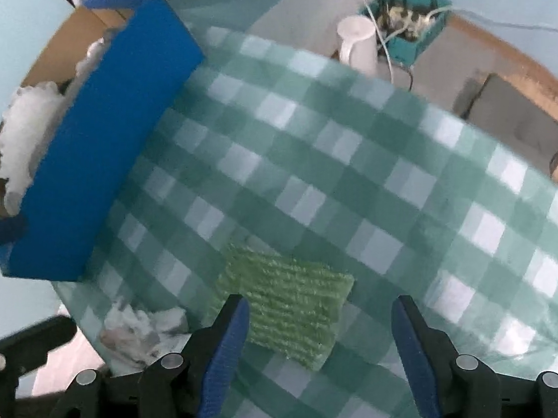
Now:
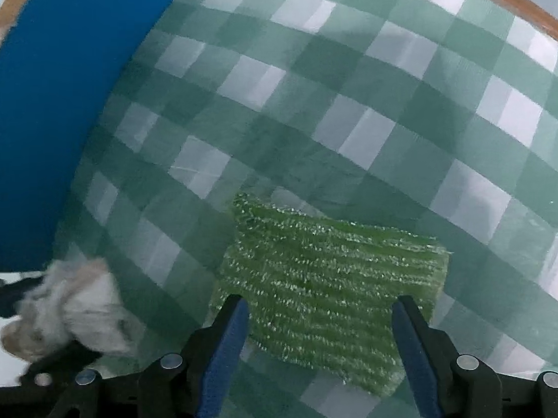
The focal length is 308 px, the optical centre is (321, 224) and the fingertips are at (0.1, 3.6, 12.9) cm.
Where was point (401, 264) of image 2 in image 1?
[321, 285]
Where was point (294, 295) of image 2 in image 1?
[258, 300]
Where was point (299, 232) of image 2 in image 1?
[261, 264]
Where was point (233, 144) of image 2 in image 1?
[225, 205]
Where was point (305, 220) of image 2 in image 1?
[265, 257]
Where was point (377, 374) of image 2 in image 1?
[308, 353]
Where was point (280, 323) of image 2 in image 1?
[251, 318]
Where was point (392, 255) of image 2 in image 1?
[316, 279]
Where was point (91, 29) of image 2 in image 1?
[125, 108]
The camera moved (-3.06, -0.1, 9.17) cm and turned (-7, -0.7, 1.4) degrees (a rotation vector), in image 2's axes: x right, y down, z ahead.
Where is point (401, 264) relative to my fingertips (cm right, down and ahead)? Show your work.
Match in image 1: (321, 285)
Lens distortion: small
With the camera's turn undone = (321, 285) rotated by (7, 0.7, -1.4) degrees = (326, 247)
Disparity in x = 326 − 401 = -75 px
Pixels from centre = 326 − 321 = 5 px
Depth = (focal length × move right − pixels from centre × move ahead) ÷ disparity = (308 × (-3.06) − 5 × 9.17) ÷ (-75) = (-942.48 − 45.85) ÷ (-75) = -988.33 ÷ (-75) = 13.2 cm
Right of the camera = (x − centre x) × depth ÷ focal length = (401 − 321) × 13.2 ÷ 308 = 3.4 cm
Down from the camera = (y − centre y) × depth ÷ focal length = (264 − 224) × 13.2 ÷ 308 = 1.7 cm
From the fingertips = (right, down, depth) − fingertips = (3.4, 1.7, 13.2) − (0.1, 3.6, 12.9) = (3.3, -1.9, 0.3) cm
Between the fingers? maybe
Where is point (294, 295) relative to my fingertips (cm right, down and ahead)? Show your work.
Match in image 1: (258, 300)
Lens distortion: too large to triangulate
Estimated depth ≈ 13.5 cm
Right of the camera = (x − centre x) × depth ÷ focal length = (294 − 321) × 13.5 ÷ 308 = -1.2 cm
Down from the camera = (y − centre y) × depth ÷ focal length = (295 − 224) × 13.5 ÷ 308 = 3.1 cm
From the fingertips = (right, down, depth) − fingertips = (-1.2, 3.1, 13.5) − (0.1, 3.6, 12.9) = (-1.3, -0.5, 0.6) cm
Between the fingers? maybe
